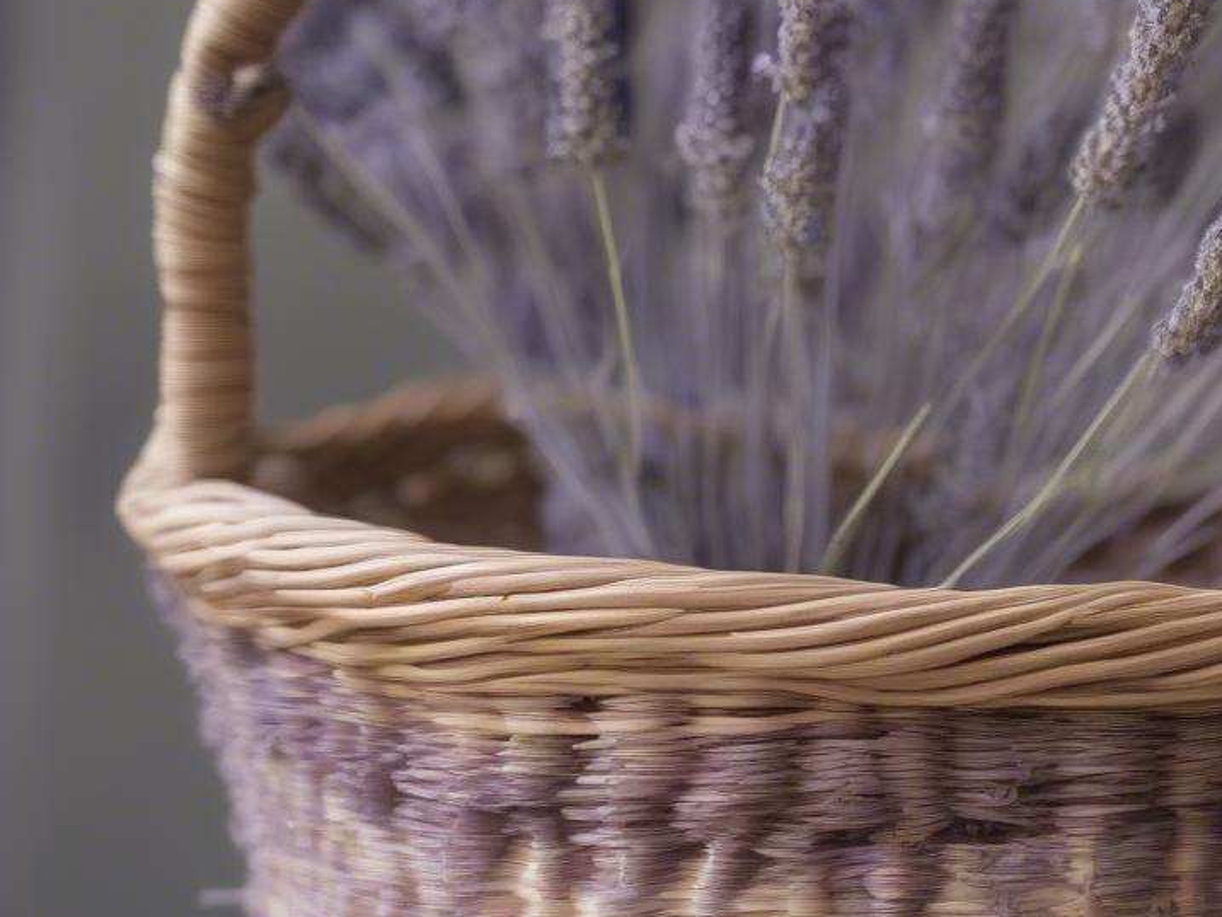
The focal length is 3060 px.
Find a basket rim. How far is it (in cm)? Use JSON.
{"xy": [842, 621], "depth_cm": 39.4}
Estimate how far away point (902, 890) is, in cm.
41.2
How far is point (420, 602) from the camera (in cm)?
41.1
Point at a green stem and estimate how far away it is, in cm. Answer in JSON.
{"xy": [962, 380], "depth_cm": 46.1}
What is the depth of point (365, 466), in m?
0.606
